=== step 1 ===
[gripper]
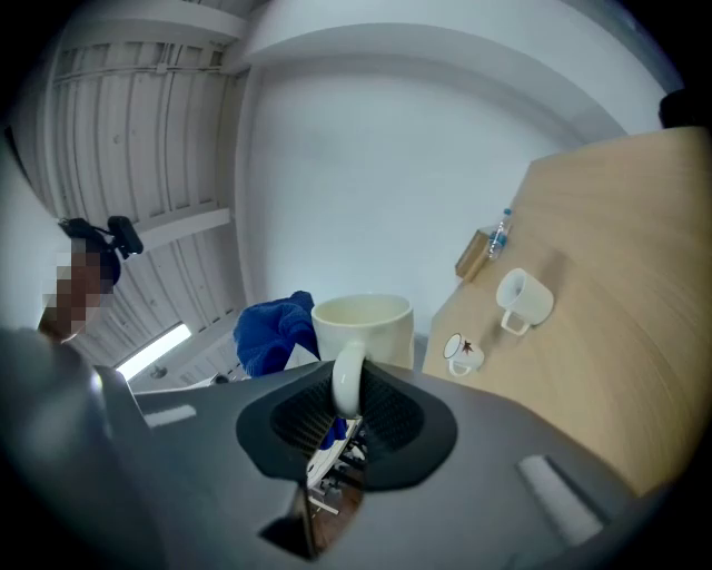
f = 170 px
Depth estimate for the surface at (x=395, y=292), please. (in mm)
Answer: Around 1060mm.
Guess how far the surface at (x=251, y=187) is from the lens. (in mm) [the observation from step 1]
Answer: Around 1168mm.
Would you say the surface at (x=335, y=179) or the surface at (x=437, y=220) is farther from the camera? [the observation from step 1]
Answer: The surface at (x=335, y=179).
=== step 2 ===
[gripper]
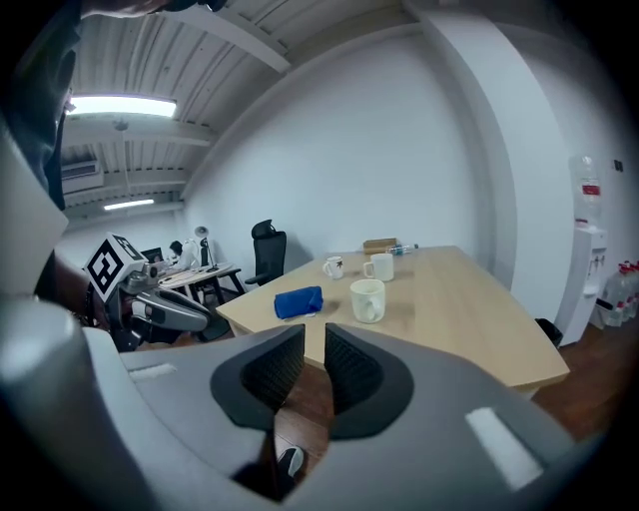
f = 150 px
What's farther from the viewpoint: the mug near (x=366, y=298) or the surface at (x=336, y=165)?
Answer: The surface at (x=336, y=165).
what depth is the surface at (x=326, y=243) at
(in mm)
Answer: Around 1332mm.
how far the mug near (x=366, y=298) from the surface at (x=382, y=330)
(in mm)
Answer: Around 84mm.
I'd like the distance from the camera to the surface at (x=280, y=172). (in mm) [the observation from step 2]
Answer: Around 1386mm.
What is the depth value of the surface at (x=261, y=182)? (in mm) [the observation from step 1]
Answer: Around 1104mm.
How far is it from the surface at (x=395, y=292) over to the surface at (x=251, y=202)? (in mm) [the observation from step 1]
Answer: Around 1380mm.
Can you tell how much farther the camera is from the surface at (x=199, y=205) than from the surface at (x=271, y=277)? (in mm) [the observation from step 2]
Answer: Around 1533mm.
